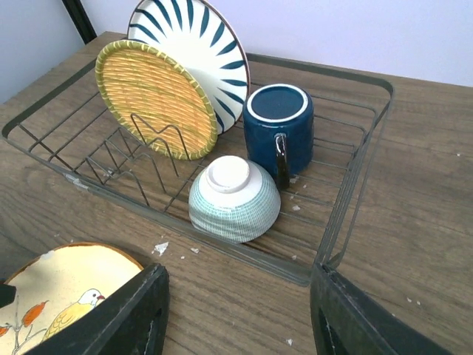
Estimate where the mug is relative to the camera in 3D, returning x, y, z in cm with axes x right, y down, z forward.
=> (4.9, -7.5, 32.6)
